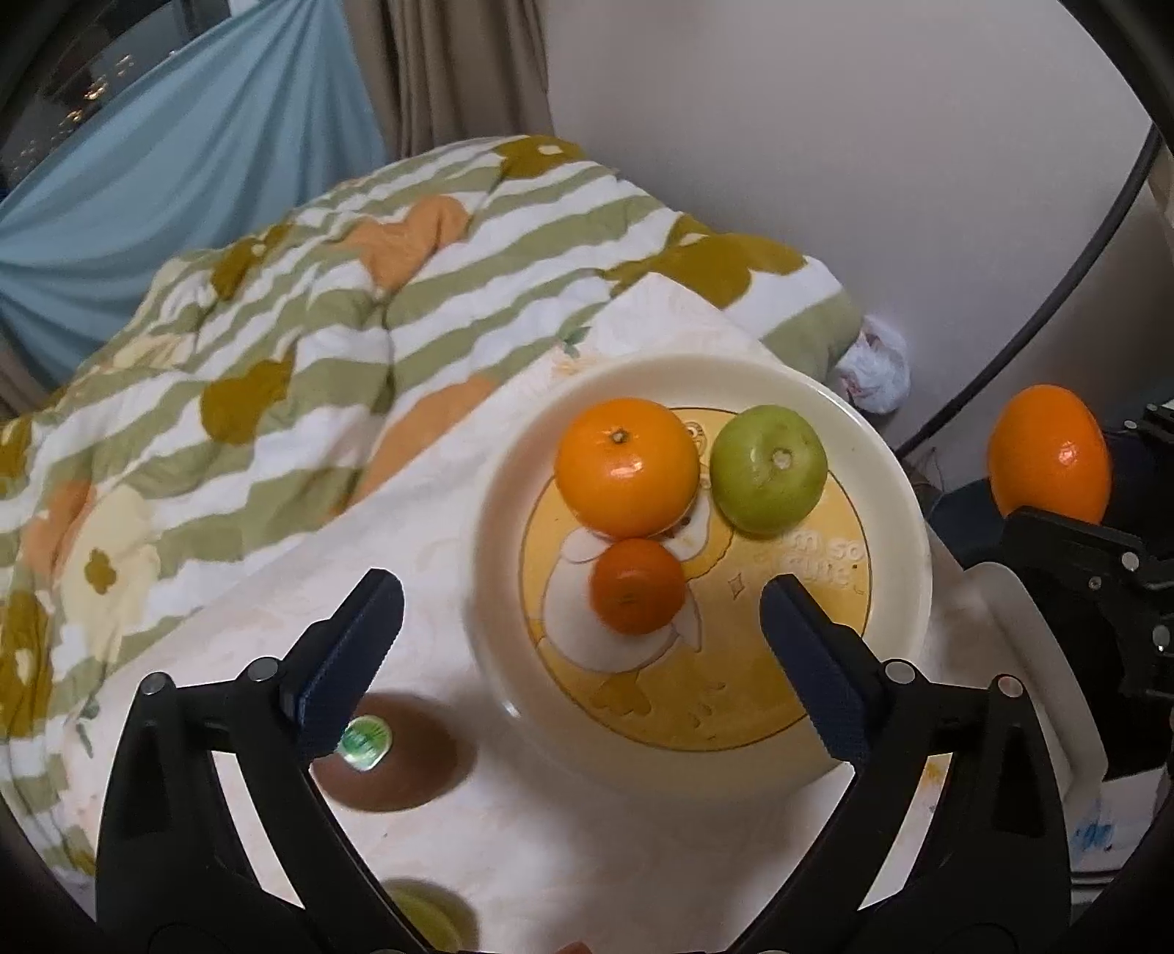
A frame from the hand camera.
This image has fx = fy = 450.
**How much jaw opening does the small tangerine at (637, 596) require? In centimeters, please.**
I'd put it at 3.6 centimeters.

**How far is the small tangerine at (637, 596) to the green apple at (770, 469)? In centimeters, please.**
I get 6.8 centimeters.

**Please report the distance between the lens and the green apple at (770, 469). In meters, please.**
0.160 meters or so.

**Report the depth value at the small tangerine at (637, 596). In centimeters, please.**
15.4 centimeters, roughly.

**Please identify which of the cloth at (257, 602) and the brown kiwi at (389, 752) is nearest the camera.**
The brown kiwi is in front.

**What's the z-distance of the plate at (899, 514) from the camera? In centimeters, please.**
Depth: 16.8 centimeters.

